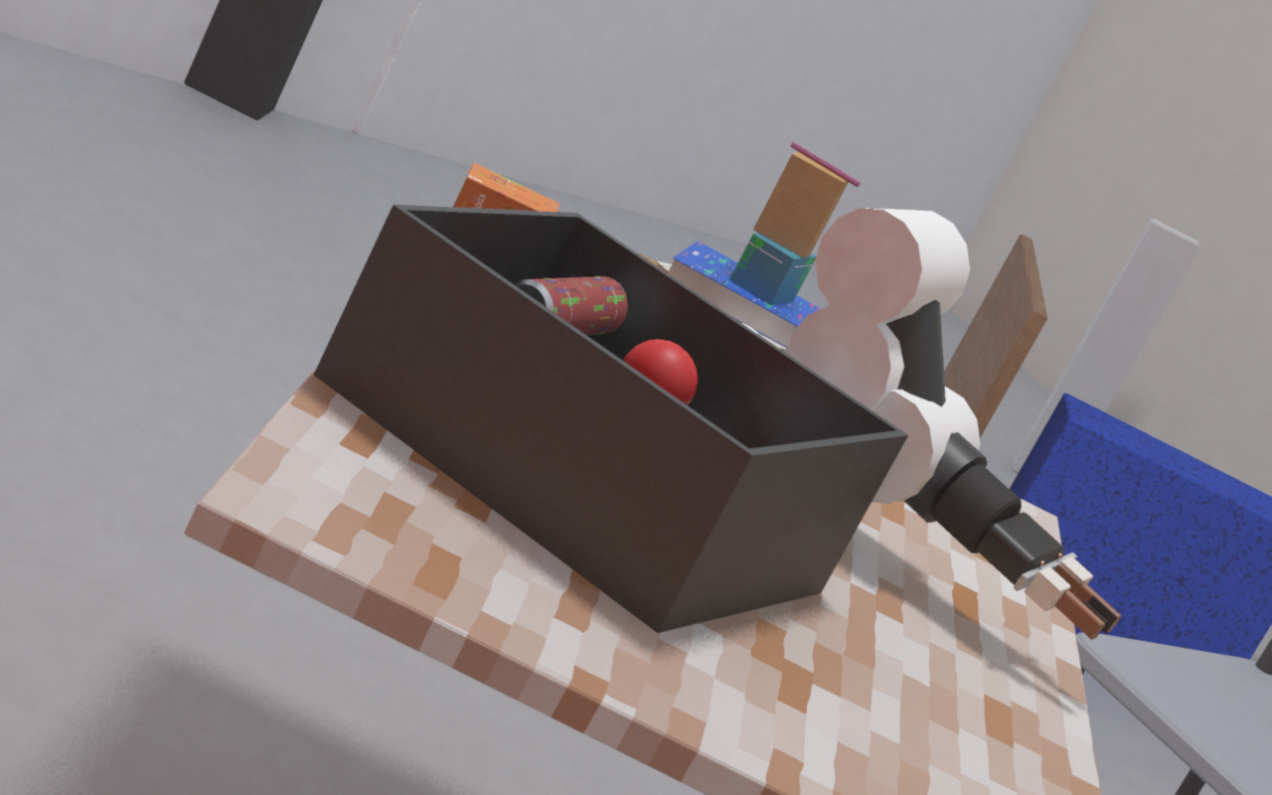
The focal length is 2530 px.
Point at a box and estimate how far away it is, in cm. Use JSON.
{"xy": [800, 205], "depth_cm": 258.5}
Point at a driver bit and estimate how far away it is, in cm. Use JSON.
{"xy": [825, 164], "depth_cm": 258.5}
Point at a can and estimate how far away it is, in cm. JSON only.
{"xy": [581, 301], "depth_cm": 227.2}
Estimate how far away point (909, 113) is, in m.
6.502
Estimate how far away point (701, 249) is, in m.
2.669
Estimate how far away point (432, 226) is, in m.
2.203
